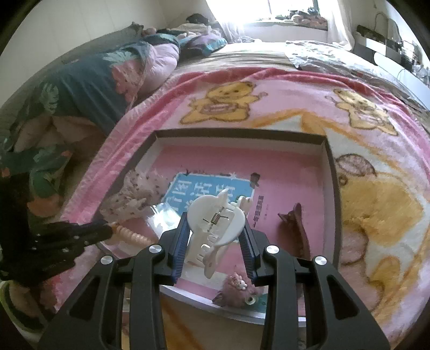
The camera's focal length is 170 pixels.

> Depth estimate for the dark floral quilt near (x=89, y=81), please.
About 28.8 cm.
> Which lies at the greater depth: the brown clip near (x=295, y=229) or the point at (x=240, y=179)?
The point at (x=240, y=179).
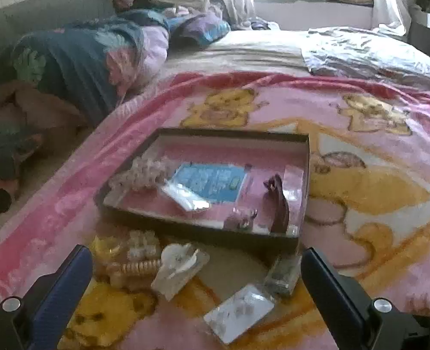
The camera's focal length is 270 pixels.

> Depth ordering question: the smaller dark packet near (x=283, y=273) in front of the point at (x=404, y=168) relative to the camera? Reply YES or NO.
YES.
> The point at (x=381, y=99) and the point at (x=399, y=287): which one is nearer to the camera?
The point at (x=399, y=287).
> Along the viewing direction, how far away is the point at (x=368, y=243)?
About 29.2 cm.
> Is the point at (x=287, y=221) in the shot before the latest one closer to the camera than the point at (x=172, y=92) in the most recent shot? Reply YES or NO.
YES.
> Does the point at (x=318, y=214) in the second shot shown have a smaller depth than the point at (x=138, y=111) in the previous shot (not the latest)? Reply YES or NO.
YES.
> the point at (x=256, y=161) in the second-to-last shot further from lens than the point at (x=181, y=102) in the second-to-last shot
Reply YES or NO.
NO.
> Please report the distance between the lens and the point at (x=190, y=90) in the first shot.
About 47.2 cm.
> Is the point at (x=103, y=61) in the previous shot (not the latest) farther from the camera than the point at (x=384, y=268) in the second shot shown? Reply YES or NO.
YES.
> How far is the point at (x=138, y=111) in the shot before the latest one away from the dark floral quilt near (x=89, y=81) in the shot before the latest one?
About 18.9 cm.
